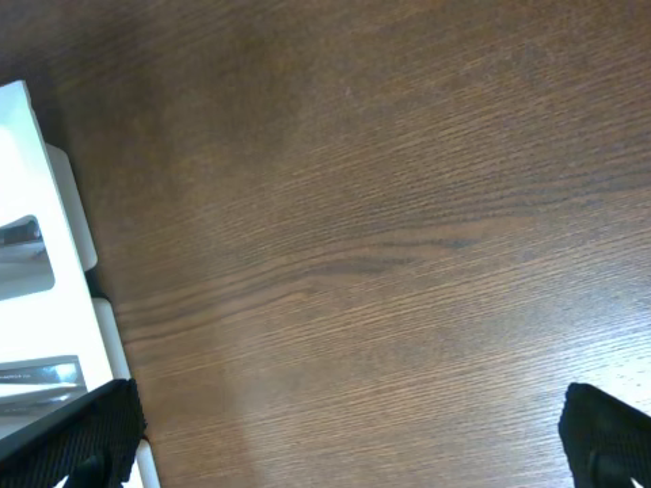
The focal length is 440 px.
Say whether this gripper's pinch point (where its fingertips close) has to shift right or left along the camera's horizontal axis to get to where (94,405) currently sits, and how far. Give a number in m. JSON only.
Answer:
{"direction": "left", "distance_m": 0.046}

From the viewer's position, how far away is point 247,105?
273 millimetres

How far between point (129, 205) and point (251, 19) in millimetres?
143

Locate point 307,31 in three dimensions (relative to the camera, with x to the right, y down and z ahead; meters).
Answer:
(-0.010, -0.126, 0.260)

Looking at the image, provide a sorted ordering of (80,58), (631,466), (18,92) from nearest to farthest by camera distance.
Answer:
(631,466)
(18,92)
(80,58)

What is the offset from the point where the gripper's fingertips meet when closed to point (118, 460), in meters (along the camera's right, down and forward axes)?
(-0.046, 0.008, -0.006)

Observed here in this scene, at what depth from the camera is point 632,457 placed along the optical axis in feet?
0.227

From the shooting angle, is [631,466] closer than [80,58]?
Yes

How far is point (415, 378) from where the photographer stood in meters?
0.269

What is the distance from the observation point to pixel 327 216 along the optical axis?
270 mm

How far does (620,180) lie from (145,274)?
29.6 centimetres

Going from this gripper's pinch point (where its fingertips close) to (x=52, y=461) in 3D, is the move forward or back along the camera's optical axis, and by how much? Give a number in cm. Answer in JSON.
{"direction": "back", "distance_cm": 2.4}

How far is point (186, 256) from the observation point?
0.293m

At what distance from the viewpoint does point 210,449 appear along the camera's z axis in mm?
305

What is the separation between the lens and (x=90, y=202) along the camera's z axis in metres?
0.304

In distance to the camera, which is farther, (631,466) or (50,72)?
(50,72)

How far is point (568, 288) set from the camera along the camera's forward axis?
0.803 ft

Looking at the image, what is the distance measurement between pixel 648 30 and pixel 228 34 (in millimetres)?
236

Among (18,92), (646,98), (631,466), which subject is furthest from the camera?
(18,92)

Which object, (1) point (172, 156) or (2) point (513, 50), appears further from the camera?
(1) point (172, 156)

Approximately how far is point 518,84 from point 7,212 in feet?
1.128

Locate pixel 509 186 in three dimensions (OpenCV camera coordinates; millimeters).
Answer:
(105, -33, 246)

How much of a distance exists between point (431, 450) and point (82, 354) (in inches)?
8.61

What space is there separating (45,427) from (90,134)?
0.272 metres

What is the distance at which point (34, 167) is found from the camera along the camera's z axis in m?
0.250

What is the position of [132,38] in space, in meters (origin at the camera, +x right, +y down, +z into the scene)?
(-0.123, -0.131, 0.284)

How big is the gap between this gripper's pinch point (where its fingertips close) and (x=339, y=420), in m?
0.204
